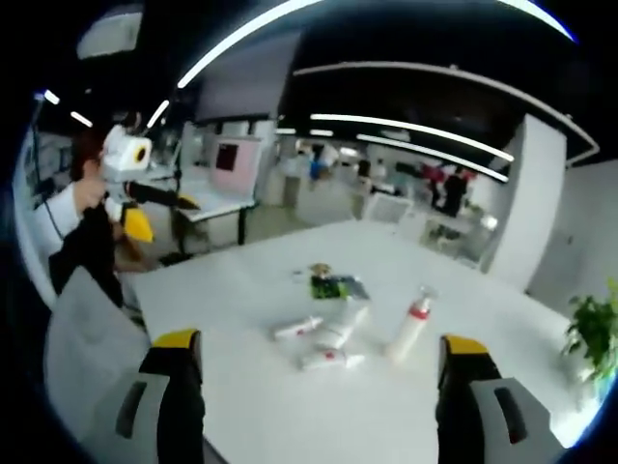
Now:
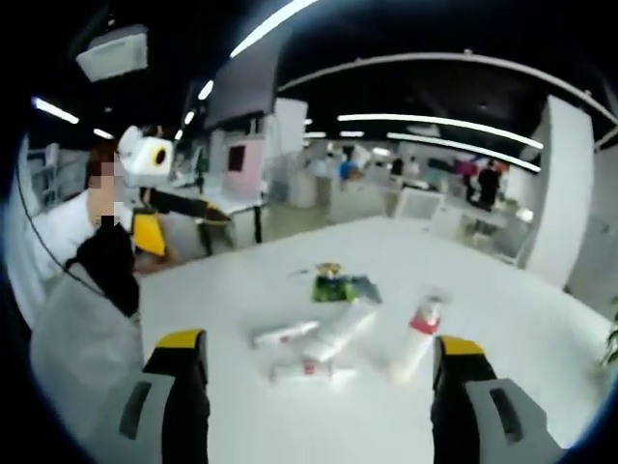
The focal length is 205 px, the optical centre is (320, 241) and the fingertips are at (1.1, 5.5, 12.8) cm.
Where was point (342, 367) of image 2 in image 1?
[353, 353]
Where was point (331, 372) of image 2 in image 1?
[346, 357]
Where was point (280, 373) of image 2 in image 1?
[307, 360]
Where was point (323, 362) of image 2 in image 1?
[338, 349]
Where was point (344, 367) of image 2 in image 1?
[354, 353]
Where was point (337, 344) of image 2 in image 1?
[345, 334]
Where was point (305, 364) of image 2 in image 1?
[325, 352]
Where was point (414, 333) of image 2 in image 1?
[410, 320]
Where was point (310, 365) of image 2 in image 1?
[329, 353]
